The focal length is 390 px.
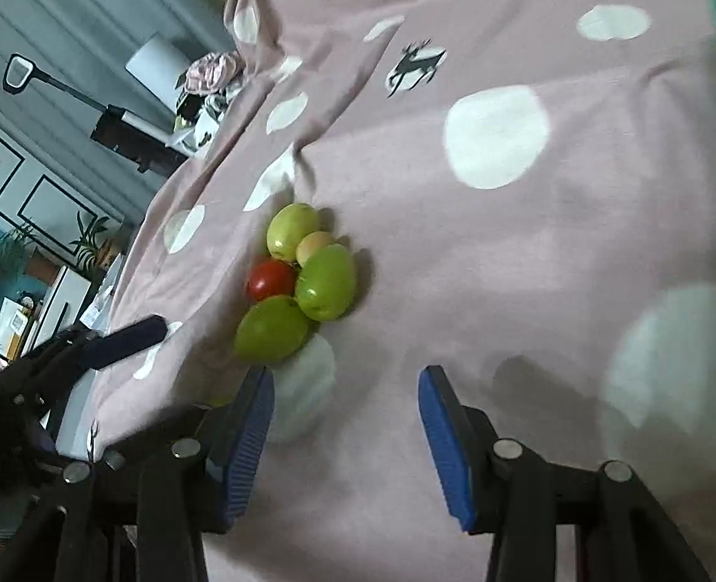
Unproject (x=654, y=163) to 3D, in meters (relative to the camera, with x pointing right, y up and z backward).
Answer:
(0.129, 0.054, -0.124)

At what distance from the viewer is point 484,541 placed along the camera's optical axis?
112 millimetres

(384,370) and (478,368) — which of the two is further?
(384,370)

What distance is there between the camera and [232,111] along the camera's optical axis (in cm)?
51.6

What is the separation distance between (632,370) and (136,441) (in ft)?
0.58

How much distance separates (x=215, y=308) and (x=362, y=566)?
0.18 m

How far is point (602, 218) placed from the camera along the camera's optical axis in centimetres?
14.0

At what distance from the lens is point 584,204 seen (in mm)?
149

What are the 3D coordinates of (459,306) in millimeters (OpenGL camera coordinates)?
(47, -7, -173)

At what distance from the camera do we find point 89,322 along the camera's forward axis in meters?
0.83

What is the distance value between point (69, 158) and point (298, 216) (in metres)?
2.17

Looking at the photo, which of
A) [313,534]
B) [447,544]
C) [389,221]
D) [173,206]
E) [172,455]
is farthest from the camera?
[173,206]

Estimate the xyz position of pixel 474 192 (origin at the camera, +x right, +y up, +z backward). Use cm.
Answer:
(6.5, 5.5, -20.4)

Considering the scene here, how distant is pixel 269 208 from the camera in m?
0.28

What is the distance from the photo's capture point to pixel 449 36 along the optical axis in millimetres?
320

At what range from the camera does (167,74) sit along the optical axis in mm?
957

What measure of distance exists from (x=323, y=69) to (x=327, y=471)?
467 mm

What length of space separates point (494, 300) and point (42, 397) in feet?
0.77

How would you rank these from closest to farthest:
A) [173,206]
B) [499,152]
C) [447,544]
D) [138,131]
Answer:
1. [447,544]
2. [499,152]
3. [173,206]
4. [138,131]

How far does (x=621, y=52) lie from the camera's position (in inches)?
7.23

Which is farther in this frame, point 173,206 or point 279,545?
point 173,206

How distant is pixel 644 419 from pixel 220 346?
0.23 metres
